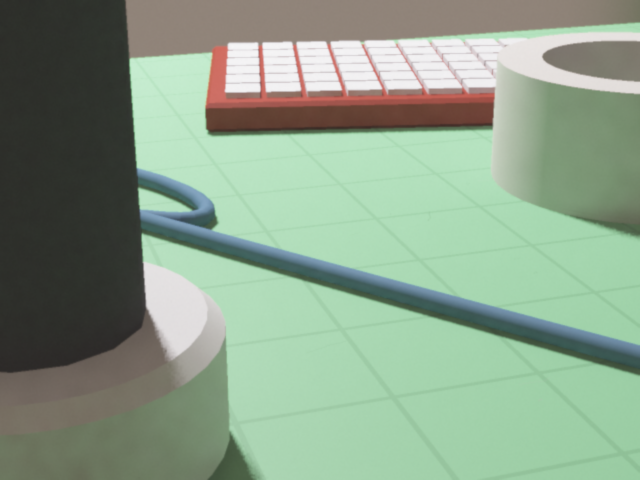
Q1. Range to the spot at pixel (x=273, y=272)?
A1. 36.3 cm

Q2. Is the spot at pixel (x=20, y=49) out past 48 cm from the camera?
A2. Nope

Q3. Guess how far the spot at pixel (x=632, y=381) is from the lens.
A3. 29.4 cm

